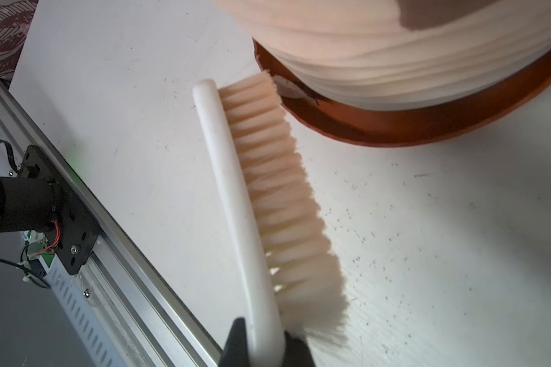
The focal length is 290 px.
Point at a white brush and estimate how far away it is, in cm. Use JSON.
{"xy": [287, 262], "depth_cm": 9.1}
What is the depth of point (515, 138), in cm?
17.1
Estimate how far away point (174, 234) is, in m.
0.293
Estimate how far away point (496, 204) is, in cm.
17.3
